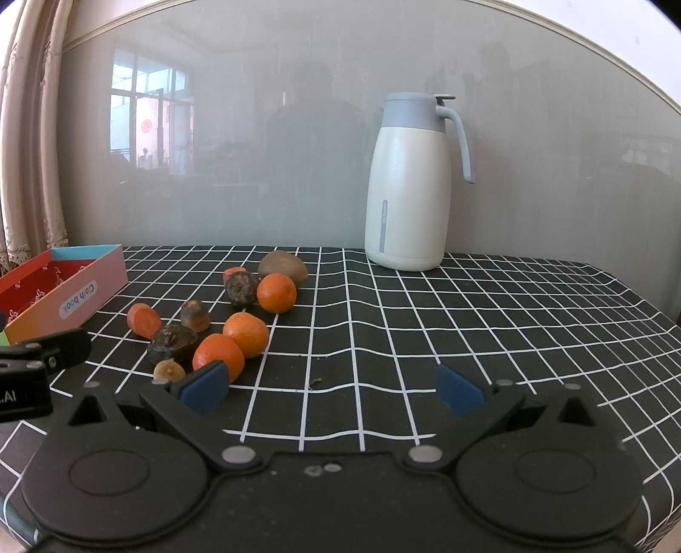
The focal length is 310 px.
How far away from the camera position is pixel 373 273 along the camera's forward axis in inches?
17.81

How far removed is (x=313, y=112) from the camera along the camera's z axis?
0.492 m

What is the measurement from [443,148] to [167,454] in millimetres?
460

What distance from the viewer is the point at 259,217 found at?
564 millimetres

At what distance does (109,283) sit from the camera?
33.7 centimetres

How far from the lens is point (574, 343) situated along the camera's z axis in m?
0.284

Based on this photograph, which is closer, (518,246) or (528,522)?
(528,522)

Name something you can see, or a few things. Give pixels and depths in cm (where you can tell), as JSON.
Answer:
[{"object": "tangerine", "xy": [219, 356]}, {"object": "box", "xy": [64, 289], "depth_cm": 24.6}]

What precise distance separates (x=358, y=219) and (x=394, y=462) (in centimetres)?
53.4

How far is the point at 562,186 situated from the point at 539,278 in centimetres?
23.7

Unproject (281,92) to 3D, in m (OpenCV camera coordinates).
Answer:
(-0.094, -0.348, 0.477)

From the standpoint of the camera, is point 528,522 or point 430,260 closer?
point 528,522

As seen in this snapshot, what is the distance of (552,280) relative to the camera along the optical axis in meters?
0.462

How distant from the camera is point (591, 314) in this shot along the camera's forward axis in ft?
1.134

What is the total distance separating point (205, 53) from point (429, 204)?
499 millimetres

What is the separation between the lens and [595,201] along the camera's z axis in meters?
0.518

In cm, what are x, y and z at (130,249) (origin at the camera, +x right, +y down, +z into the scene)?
(-40.2, -8.1, 53.2)
